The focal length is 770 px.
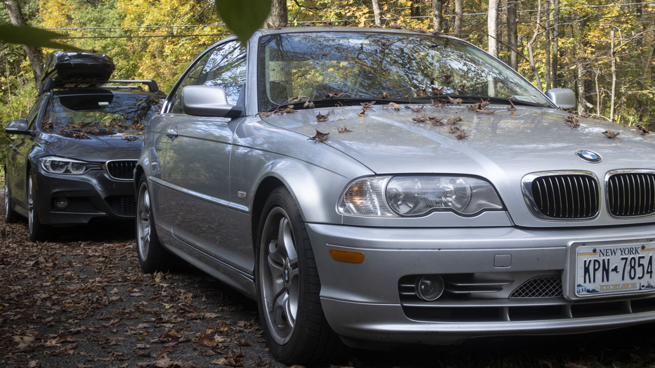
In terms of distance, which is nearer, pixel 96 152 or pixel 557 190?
pixel 557 190

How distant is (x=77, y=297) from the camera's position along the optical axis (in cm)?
521

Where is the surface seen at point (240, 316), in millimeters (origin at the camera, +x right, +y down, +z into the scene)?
(-487, 747, 4442)

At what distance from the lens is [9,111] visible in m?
24.5

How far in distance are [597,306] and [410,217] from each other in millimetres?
852

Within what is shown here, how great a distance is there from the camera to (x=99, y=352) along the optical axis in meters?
3.86

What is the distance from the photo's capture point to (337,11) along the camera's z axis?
73.9ft

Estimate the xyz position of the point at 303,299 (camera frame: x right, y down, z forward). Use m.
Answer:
(-0.10, 0.46, 3.15)

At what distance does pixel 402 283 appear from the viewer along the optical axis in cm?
288

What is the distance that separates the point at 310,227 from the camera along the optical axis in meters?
3.07

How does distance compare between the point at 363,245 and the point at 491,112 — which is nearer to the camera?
the point at 363,245

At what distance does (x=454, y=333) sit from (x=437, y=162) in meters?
0.65

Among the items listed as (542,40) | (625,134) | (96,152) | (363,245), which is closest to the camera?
(363,245)

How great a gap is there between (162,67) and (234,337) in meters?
29.7

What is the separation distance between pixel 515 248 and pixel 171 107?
3516 millimetres

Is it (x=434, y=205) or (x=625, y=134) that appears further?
(x=625, y=134)

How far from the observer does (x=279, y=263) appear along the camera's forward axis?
139 inches

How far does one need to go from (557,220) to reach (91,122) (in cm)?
646

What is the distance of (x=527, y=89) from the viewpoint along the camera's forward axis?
4.60 meters

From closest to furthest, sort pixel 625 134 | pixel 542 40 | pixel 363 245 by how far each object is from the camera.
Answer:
pixel 363 245 < pixel 625 134 < pixel 542 40

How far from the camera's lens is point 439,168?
2926 mm

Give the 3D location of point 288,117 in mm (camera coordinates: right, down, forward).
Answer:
(-188, -329, 3818)

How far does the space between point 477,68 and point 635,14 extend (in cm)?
3240
